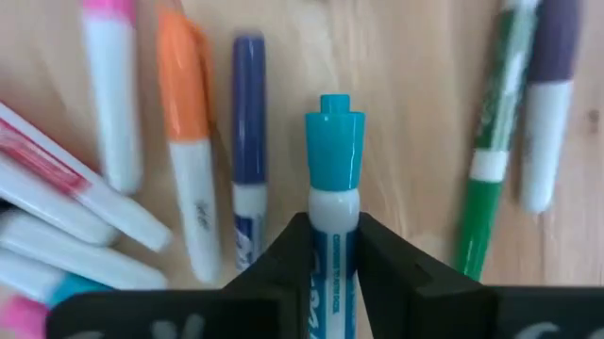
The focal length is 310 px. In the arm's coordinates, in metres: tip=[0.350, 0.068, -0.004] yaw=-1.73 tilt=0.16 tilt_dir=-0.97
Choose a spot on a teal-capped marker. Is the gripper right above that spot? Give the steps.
Teal-capped marker: pixel (333, 179)
Where the gripper would land: (332, 223)
Offset right in the image: about -0.003 m
Offset up in the image: about 0.021 m
Image right, in the arm's axes = (cos(yaw), sin(yaw)) = (cos(-1.73), sin(-1.73)) = (-0.159, -0.987)
Image up, in the arm's axes = (-sin(yaw), cos(yaw)) = (0.987, -0.159)
Move = offset right * image right + offset up * image up = -0.003 * (-0.159, -0.987) + 0.021 * (0.987, -0.159) = (0.021, 0.000) m
New position = tip + move = (0.350, 0.068) + (0.021, 0.000) = (0.371, 0.068) m
Distance to move = sqrt(0.021^2 + 0.000^2) = 0.021 m
Lined up (within 0.02 m)? 0.021 >= 0.02, so no
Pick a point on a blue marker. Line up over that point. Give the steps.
Blue marker: pixel (247, 155)
Where the gripper would land: (332, 223)
Offset right in the image: about -0.028 m
Offset up in the image: about 0.026 m
Image right, in the arm's axes = (cos(yaw), sin(yaw)) = (cos(-1.73), sin(-1.73)) = (-0.159, -0.987)
Image up, in the arm's axes = (-sin(yaw), cos(yaw)) = (0.987, -0.159)
Move = offset right * image right + offset up * image up = -0.028 * (-0.159, -0.987) + 0.026 * (0.987, -0.159) = (0.030, 0.024) m
New position = tip + move = (0.350, 0.068) + (0.030, 0.024) = (0.380, 0.092) m
Distance to move = sqrt(0.030^2 + 0.024^2) = 0.038 m
Lined up before moving (within 0.02 m)? 0.038 >= 0.02, so no
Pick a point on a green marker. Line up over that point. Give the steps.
Green marker: pixel (493, 160)
Where the gripper would land: (332, 223)
Offset right in the image: about 0.058 m
Offset up in the image: about 0.022 m
Image right, in the arm's axes = (cos(yaw), sin(yaw)) = (cos(-1.73), sin(-1.73)) = (-0.159, -0.987)
Image up, in the arm's axes = (-sin(yaw), cos(yaw)) = (0.987, -0.159)
Move = offset right * image right + offset up * image up = 0.058 * (-0.159, -0.987) + 0.022 * (0.987, -0.159) = (0.012, -0.061) m
New position = tip + move = (0.350, 0.068) + (0.012, -0.061) = (0.362, 0.007) m
Distance to move = sqrt(0.012^2 + (-0.061)^2) = 0.062 m
Lined up before moving (within 0.02 m)? 0.062 >= 0.02, so no
